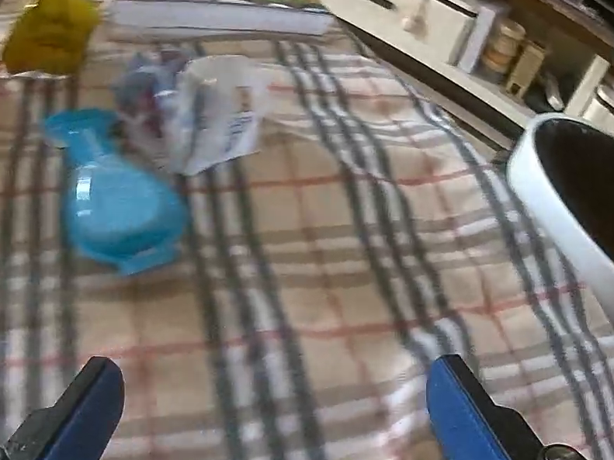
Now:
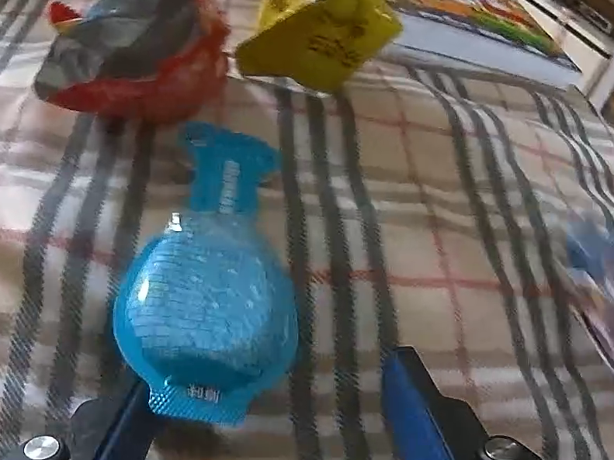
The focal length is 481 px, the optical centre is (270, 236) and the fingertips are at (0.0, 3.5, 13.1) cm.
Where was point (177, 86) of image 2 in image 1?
out of view
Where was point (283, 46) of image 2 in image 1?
[22, 47]
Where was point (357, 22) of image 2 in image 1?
[65, 19]
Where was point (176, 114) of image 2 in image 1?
out of view
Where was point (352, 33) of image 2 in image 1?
[66, 27]
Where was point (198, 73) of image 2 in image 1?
out of view
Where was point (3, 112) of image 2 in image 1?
out of view
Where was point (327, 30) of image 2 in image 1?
[49, 29]
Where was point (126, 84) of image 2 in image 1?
out of view
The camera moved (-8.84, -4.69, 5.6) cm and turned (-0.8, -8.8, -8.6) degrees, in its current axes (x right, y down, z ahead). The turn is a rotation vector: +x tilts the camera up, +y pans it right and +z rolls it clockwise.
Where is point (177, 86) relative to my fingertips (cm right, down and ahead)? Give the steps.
In image 1: out of view, so can't triangulate
Estimated depth ~ 14.5 cm
Right of the camera ~ -2.9 cm
Down from the camera ~ -4.7 cm
Offset = (right, down, depth) - fingertips = (-2.9, -4.7, 14.5) - (0.0, 3.5, 13.1) = (-2.9, -8.2, 1.4) cm
Between the fingers? no
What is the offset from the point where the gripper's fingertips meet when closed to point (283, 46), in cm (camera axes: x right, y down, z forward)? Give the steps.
In image 1: (22, 47)
Lens distortion: too large to triangulate
Estimated depth ~ 18.1 cm
Right of the camera ~ 0.5 cm
Down from the camera ~ -7.6 cm
Offset = (right, down, depth) - fingertips = (0.5, -7.6, 18.1) - (0.0, 3.5, 13.1) = (0.5, -11.1, 5.0) cm
Between the fingers? no
